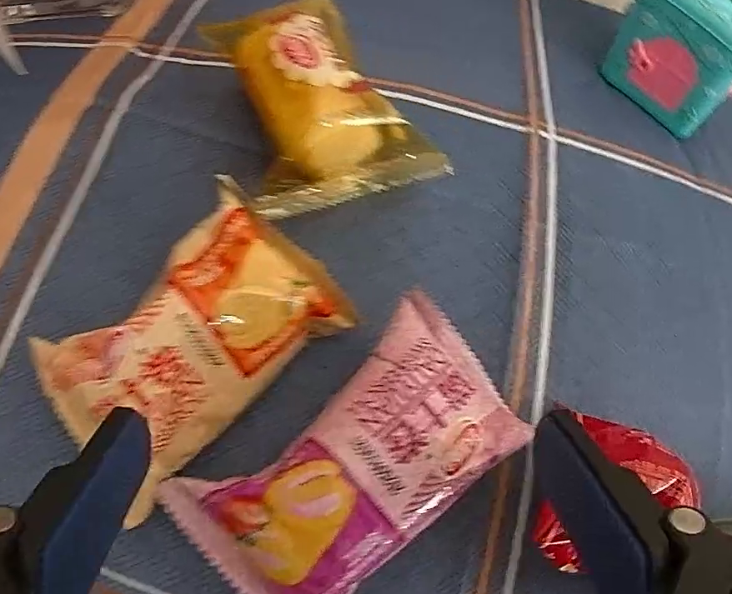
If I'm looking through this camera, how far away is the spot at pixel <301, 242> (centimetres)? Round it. 19 centimetres
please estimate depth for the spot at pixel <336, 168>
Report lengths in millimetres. 185 millimetres
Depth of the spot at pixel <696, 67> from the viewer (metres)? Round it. 0.22 metres
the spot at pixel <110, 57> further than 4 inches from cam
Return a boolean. true
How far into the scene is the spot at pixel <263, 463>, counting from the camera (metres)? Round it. 0.16 metres
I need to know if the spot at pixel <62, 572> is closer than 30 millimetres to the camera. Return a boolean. false
